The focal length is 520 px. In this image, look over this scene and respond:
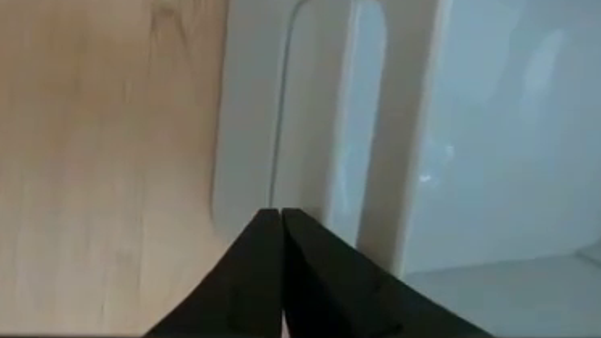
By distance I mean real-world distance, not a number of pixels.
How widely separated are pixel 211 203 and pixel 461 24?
0.107 m

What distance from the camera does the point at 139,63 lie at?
0.152 metres

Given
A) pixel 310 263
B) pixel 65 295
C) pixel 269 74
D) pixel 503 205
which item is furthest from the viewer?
pixel 503 205

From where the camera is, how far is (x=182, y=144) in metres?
0.166

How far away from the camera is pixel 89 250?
16.1cm

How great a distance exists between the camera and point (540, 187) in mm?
229

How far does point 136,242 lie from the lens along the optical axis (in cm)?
16.8

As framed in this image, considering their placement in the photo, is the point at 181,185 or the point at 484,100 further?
the point at 484,100

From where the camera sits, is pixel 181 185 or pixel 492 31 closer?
pixel 181 185

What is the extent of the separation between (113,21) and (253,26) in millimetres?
41

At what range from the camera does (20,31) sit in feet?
0.437

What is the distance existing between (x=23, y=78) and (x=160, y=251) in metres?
0.071

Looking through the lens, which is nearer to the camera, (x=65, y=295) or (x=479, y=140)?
(x=65, y=295)

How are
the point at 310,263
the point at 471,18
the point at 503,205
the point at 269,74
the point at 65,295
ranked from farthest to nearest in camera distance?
the point at 503,205, the point at 471,18, the point at 65,295, the point at 269,74, the point at 310,263

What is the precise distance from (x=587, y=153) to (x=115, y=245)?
0.634 ft

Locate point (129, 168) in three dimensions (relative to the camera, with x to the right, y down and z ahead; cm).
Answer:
(-5.4, 0.0, 16.0)

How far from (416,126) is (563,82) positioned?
0.150m

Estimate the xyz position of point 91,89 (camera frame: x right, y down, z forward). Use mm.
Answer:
(-62, -24, 147)

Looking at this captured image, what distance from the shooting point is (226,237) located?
170 mm

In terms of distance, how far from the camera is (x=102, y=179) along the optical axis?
0.513 ft

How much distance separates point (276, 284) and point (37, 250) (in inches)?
4.41

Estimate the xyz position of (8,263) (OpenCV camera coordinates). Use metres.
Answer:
(-0.089, 0.029, 0.150)

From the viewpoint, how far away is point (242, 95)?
0.498 feet
